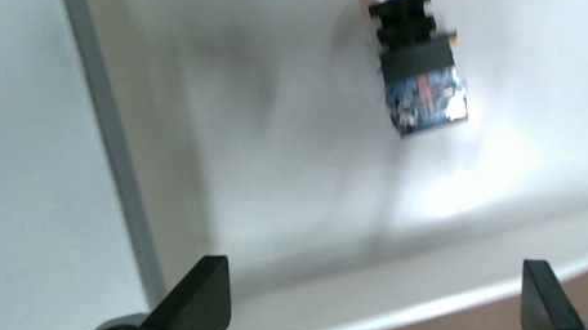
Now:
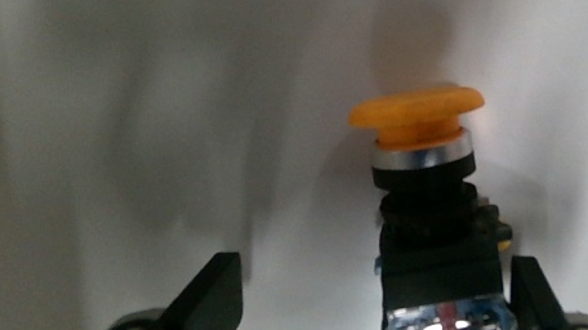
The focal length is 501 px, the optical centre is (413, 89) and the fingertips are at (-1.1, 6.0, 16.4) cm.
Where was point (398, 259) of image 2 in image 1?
[390, 56]
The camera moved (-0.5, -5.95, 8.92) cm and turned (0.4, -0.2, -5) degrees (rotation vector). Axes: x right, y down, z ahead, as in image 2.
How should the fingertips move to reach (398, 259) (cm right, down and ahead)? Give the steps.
Same point in image 1: (390, 56)
Lens distortion: small
Without the rotation = (390, 56) rotated by (-0.4, 0.2, 5) degrees = (395, 58)
Parallax in y = 58 − 259 = -201 px
Pixels from centre = 58 − 89 = -31 px
Depth = (focal length × move down − pixels from centre × move ahead) / parallax = (501 × (-5.95) − (-31) × 8.92) / (-201) = (-2980.95 − (-276.52)) / (-201) = -2704.43 / (-201) = 13.5 cm
Right of the camera = (x − centre x) × depth / focal length = (398 − 413) × 13.5 / 501 = -0.4 cm
Down from the camera = (y − centre y) × depth / focal length = (259 − 89) × 13.5 / 501 = 4.6 cm
From the fingertips = (right, down, depth) − fingertips = (-0.4, 4.6, 13.5) − (-1.1, 6.0, 16.4) = (0.7, -1.4, -2.9) cm
Between the fingers? maybe
